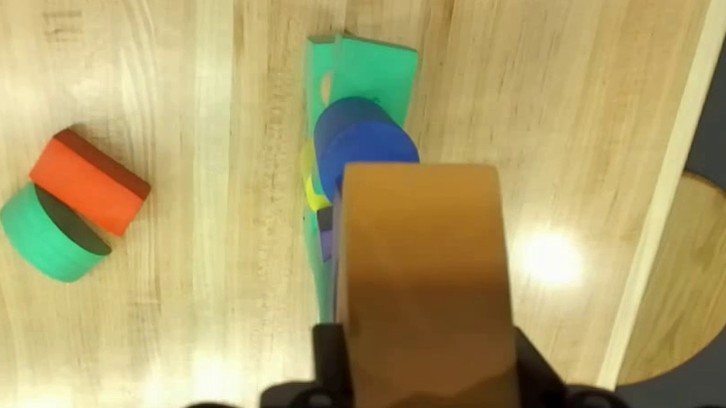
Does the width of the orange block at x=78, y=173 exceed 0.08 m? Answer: Nope.
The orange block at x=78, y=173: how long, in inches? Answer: 2.9 in.
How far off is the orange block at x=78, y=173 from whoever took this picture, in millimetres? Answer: 467 mm.
